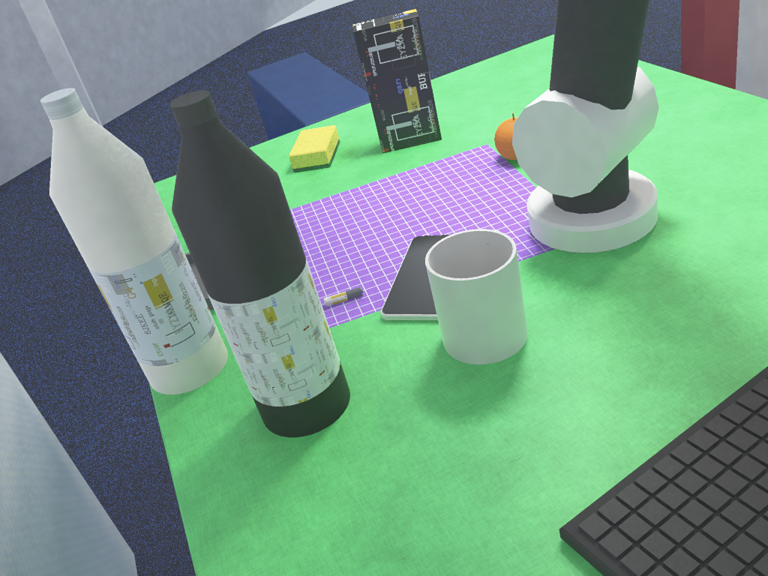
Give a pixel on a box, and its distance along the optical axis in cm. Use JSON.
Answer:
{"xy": [397, 80], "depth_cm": 109.0}

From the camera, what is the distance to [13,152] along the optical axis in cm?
378.7

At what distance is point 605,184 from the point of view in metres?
0.80

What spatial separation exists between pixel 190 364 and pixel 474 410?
0.971 feet

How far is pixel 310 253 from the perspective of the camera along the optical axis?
0.95m

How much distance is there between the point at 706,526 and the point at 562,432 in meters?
0.14

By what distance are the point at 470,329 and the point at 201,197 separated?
0.900 feet

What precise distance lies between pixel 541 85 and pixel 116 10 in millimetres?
3638

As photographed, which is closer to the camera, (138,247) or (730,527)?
(730,527)

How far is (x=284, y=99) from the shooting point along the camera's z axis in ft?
7.81

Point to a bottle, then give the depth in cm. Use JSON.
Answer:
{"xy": [131, 250], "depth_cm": 68.0}

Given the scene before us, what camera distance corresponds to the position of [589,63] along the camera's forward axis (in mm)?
714

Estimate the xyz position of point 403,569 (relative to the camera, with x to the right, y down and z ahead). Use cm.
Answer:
(1.4, 20.6, 54.5)

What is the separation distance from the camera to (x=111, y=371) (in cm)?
220.8

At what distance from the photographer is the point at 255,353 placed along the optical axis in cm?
62.8

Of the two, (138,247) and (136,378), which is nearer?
(138,247)

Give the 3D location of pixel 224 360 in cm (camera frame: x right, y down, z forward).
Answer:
(-17.1, 7.7, 79.7)

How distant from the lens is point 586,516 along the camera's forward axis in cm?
53.2

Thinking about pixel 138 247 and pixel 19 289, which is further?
pixel 19 289
